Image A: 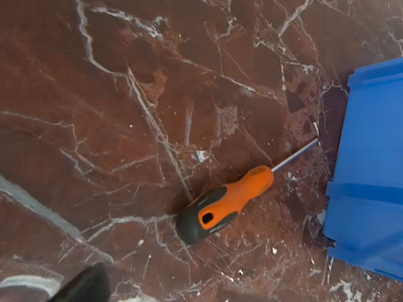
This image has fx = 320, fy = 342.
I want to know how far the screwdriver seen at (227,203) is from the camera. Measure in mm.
272
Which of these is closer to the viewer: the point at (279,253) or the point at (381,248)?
point at (381,248)
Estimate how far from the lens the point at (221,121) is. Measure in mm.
301
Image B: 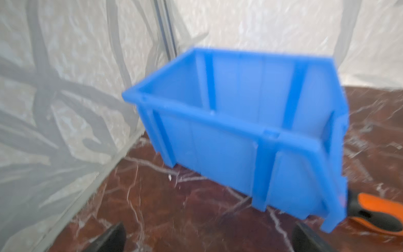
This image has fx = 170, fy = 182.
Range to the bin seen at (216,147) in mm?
182
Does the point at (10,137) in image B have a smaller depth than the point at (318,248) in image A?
yes
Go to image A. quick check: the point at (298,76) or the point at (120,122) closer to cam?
point at (120,122)
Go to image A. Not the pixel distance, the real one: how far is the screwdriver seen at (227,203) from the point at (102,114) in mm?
117
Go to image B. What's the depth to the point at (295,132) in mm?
269
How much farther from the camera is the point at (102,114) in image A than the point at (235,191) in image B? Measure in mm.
34
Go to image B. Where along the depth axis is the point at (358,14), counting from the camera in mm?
317
